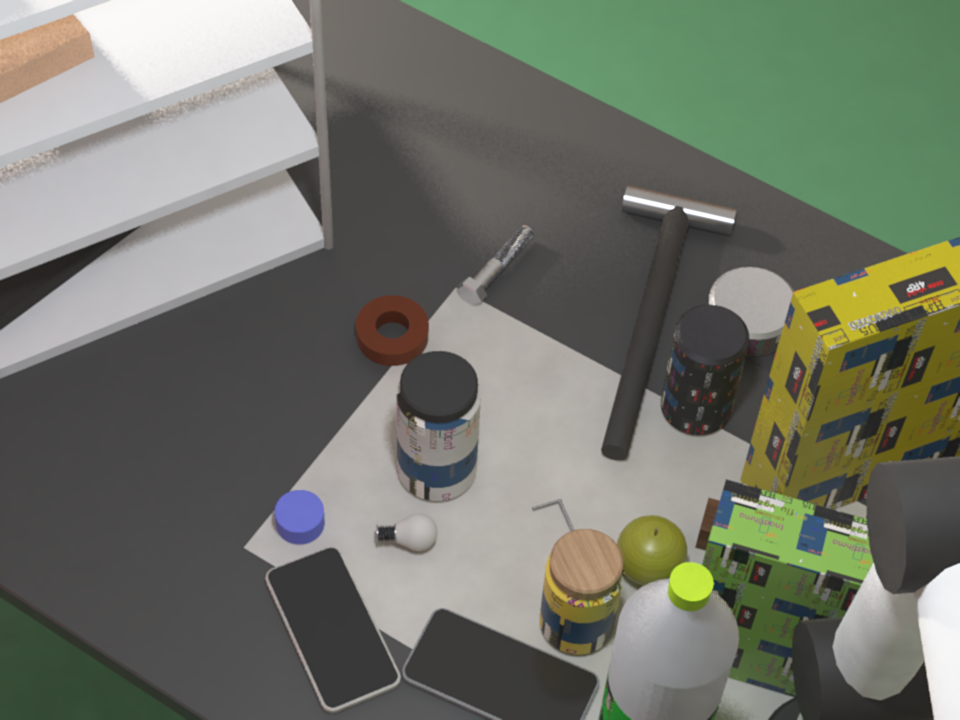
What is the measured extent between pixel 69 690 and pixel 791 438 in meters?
1.228

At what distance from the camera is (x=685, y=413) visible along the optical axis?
1718mm

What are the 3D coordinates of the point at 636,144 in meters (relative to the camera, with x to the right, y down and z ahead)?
(0.161, -0.221, 1.946)

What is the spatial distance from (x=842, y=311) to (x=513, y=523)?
0.378 m

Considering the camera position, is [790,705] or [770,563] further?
[790,705]

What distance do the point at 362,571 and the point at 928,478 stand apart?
2.084 ft

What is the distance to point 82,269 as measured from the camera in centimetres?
181.5

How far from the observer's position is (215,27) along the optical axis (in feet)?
5.335

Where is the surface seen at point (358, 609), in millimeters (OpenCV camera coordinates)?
(-104, 214, 1626)

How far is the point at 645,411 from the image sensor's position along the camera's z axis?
176.0 centimetres

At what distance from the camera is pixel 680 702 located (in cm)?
137.0

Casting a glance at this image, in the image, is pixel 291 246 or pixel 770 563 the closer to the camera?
pixel 770 563

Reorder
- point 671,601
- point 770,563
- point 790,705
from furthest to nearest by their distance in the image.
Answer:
point 790,705 > point 770,563 > point 671,601

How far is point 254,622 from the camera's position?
1.625 m

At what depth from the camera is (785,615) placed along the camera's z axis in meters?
1.496

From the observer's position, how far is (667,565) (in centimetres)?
161.8

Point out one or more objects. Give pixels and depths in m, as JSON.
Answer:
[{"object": "cylinder", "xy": [299, 517], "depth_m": 1.658}]

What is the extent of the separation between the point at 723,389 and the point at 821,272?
0.239m
